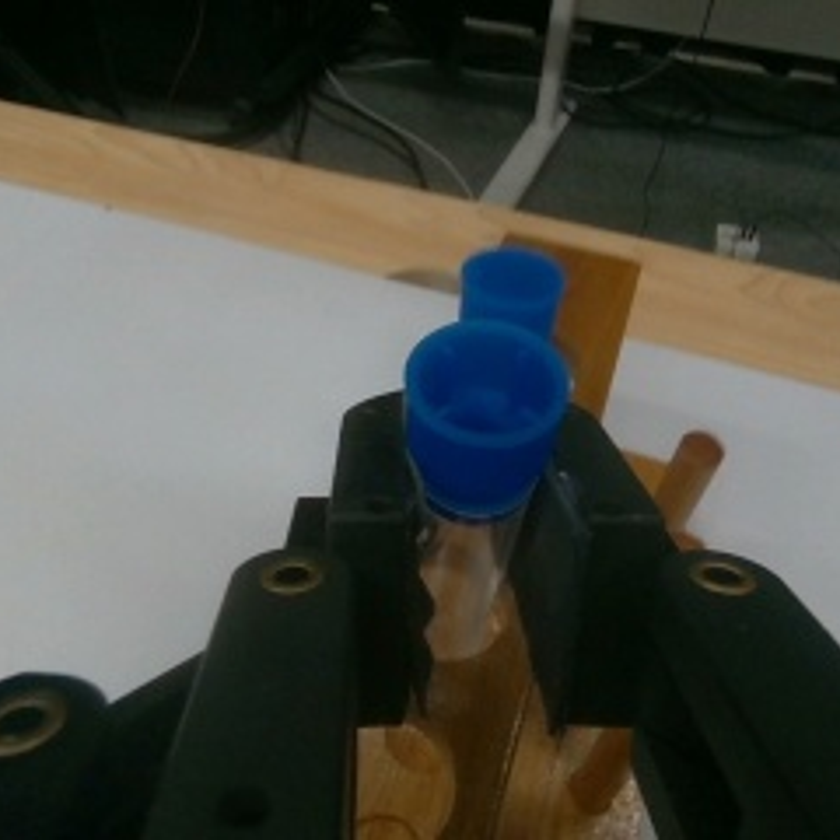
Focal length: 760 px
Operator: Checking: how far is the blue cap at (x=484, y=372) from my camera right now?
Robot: That's 8.4 centimeters.
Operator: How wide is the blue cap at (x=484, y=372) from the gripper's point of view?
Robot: It's about 1.5 centimeters across.
